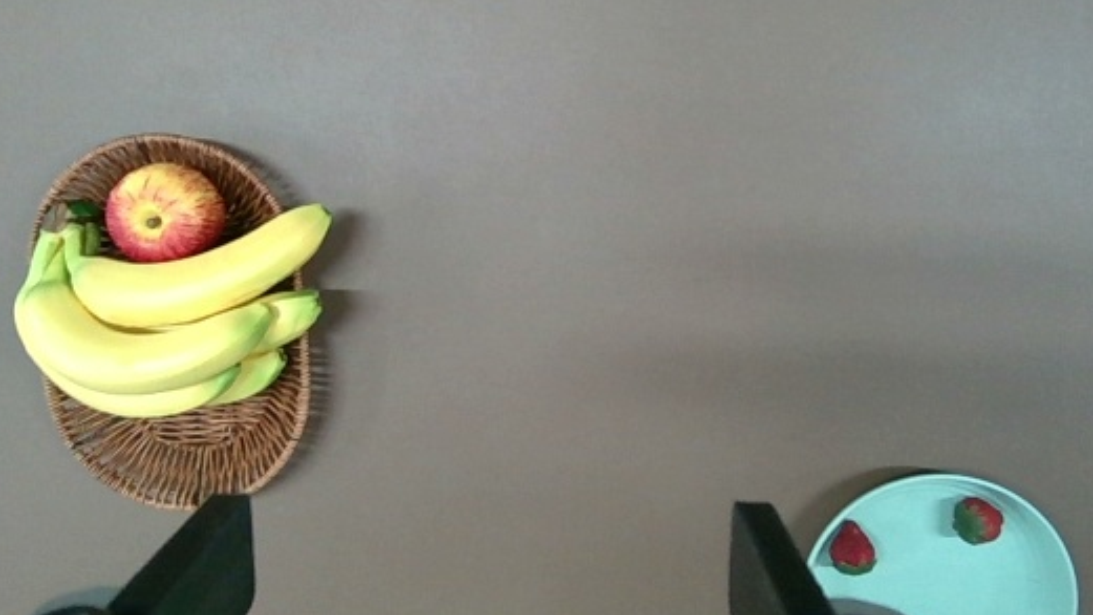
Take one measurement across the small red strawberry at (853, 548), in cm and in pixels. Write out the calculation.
Real size: about 3.9 cm
Endpoints: (853, 521), (853, 574)
Apparent size = 574 - 521 = 53 px
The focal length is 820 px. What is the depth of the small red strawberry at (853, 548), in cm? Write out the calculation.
Depth = focal length * real size / apparent size = 820 * 3.9 / 53 = 60.3 cm
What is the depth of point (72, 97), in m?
0.611
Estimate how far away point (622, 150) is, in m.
0.593
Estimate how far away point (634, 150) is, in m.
0.592
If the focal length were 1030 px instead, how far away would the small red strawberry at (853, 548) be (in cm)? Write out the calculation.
Depth = focal length * real size / apparent size = 1030 * 3.9 / 53 = 75.8 cm
